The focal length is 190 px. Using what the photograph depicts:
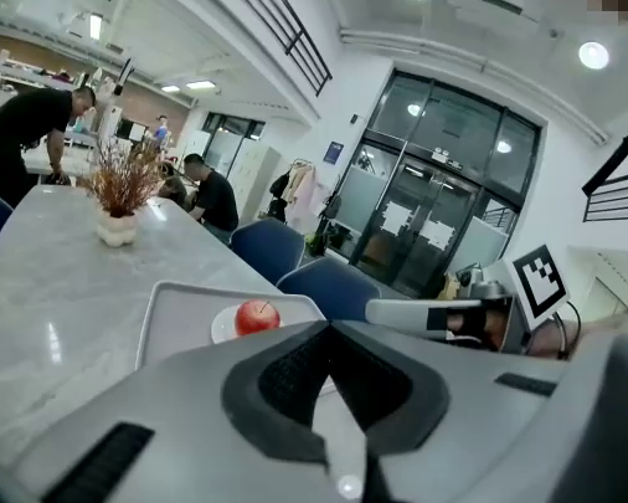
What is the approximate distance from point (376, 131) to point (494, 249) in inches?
130.70

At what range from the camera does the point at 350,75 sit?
3055mm

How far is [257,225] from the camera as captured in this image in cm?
99.7

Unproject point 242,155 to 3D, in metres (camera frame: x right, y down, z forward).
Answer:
(-1.663, -2.149, 3.849)

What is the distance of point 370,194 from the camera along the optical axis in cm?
350.5

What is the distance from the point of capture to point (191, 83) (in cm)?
283.6

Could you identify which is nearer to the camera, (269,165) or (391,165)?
(391,165)

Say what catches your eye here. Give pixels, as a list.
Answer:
- apple (257, 316)

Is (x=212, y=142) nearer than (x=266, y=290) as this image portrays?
No

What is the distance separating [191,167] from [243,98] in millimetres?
3911

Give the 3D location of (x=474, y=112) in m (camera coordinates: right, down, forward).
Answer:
(3.222, -2.751, 2.396)

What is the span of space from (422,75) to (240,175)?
183.60 inches

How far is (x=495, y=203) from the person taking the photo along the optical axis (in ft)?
8.36

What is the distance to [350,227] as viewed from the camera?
12.324 feet

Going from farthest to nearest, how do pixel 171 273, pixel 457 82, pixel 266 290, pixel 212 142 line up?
pixel 212 142 > pixel 457 82 > pixel 266 290 > pixel 171 273

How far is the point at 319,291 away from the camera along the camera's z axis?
74.4 centimetres

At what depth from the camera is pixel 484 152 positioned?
8.125 ft

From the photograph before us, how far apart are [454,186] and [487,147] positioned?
1131 mm
